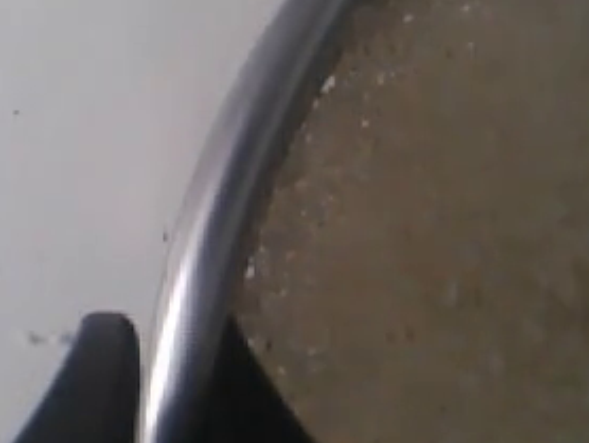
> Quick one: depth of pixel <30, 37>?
That's 15.2 cm.
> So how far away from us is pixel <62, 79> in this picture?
That's 15.4 cm.
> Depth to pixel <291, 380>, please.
Somewhere near 14.7 cm.
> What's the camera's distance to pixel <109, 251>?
15.9 cm from the camera.
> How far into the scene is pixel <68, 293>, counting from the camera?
15.9 cm, roughly.
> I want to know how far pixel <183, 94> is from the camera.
Its depth is about 15.9 cm.
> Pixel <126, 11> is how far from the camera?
Looks like 15.5 cm.
